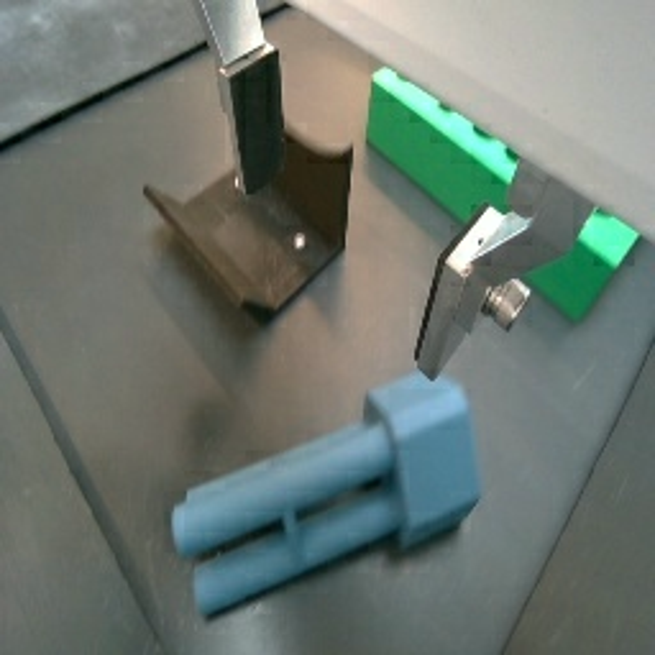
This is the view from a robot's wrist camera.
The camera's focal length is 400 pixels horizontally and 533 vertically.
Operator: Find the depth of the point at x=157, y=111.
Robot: 41.4 centimetres
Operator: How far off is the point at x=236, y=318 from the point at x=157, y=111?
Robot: 22.8 centimetres
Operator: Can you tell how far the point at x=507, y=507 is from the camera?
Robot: 23.9 centimetres
